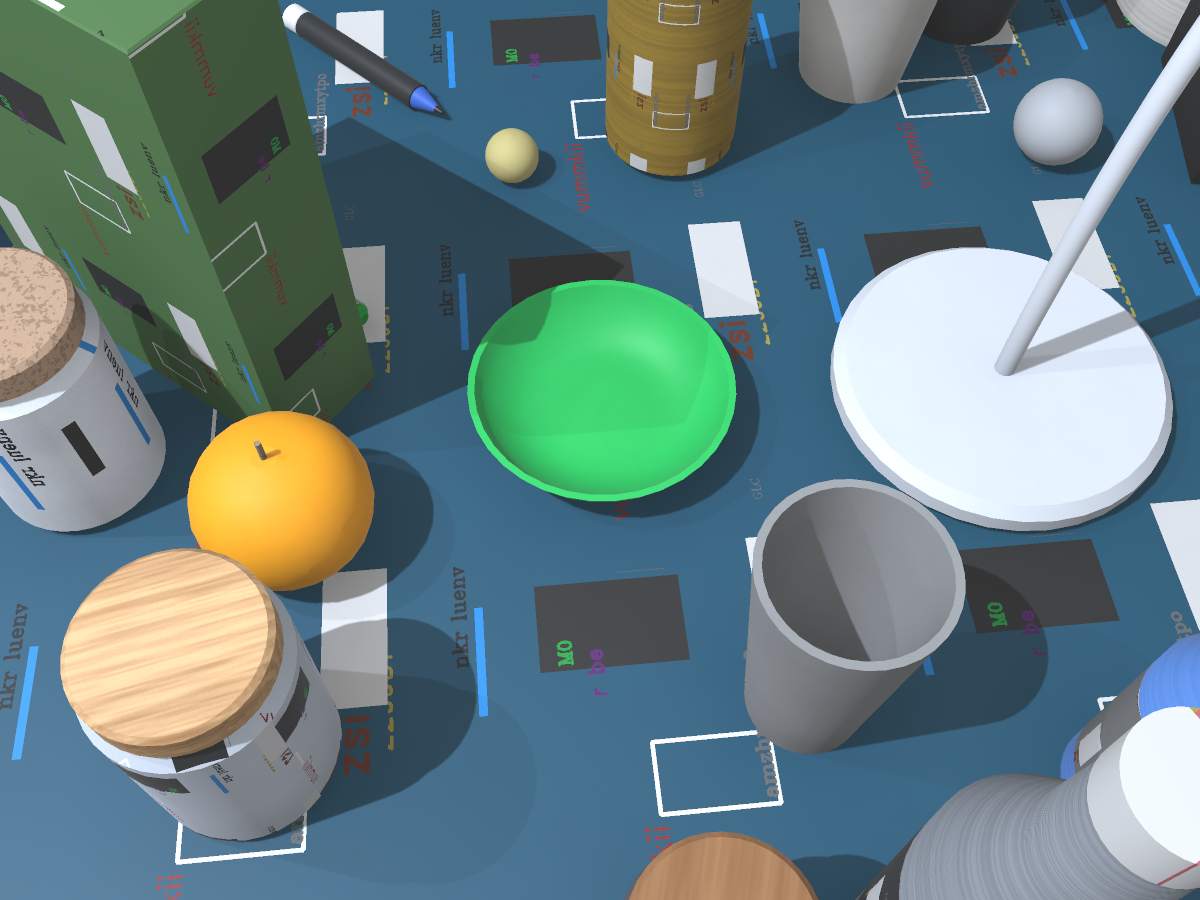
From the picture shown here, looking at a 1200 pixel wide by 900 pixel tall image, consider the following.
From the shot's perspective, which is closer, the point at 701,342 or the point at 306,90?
the point at 701,342

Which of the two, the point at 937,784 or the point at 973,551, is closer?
the point at 937,784

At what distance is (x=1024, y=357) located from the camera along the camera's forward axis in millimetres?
535

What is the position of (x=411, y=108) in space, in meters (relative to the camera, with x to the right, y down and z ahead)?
(-0.100, -0.182, 0.636)

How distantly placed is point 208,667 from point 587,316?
25.6cm

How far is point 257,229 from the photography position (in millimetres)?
423

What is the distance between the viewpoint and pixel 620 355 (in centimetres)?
55.1

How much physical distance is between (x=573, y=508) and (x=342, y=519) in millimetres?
104

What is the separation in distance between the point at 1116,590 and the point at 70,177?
0.44 m

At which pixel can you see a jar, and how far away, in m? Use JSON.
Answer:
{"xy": [202, 693], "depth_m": 0.355}

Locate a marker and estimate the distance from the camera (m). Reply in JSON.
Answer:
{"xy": [359, 59], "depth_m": 0.642}

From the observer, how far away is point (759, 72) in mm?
658

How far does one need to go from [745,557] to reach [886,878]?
0.581 feet

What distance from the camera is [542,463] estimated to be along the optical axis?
51.6 centimetres

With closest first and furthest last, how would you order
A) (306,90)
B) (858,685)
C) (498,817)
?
(858,685) < (498,817) < (306,90)

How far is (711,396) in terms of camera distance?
20.73 inches

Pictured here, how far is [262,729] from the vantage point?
14.57 inches

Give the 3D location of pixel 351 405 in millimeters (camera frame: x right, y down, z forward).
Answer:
(-112, -20, 540)

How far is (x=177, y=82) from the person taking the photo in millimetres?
357
